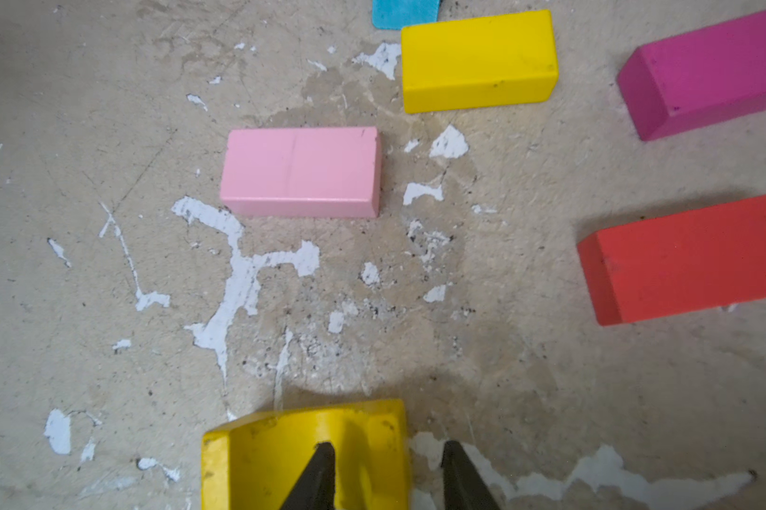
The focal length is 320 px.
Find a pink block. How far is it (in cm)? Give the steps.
Location: (304, 171)
Endpoints: (223, 171), (380, 172)
Size in the image = sqrt((380 - 223)**2 + (172 - 171)**2) = 157 px
Real size ~ 6.1 cm
Depth = focal length * real size / size in the image = 320 * 6.1 / 157 = 12.4 cm
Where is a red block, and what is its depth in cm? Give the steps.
Location: (737, 251)
Endpoints: (691, 211), (712, 307)
Size in the image = sqrt((712 - 691)**2 + (307 - 211)**2) = 98 px
Real size ~ 2.9 cm
Depth = focal length * real size / size in the image = 320 * 2.9 / 98 = 9.5 cm
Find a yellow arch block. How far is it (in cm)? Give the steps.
Location: (256, 451)
Endpoints: (201, 479), (410, 467)
Size in the image = sqrt((410 - 201)**2 + (479 - 467)**2) = 209 px
Real size ~ 6.0 cm
Depth = focal length * real size / size in the image = 320 * 6.0 / 209 = 9.2 cm
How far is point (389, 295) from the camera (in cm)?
12.3
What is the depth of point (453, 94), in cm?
12.6
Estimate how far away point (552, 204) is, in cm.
12.3
